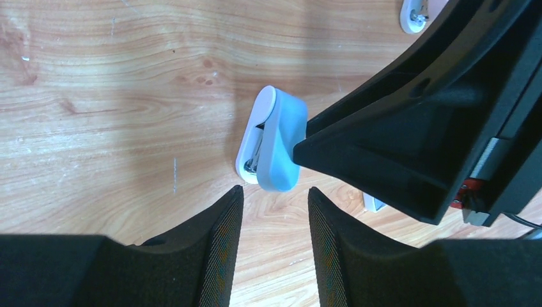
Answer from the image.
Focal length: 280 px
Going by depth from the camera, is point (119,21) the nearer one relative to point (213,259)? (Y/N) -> N.
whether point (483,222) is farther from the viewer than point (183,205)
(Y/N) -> N.
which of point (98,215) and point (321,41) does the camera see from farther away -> Point (321,41).
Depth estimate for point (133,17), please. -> ~148 millimetres.
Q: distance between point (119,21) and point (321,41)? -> ~135 millimetres.
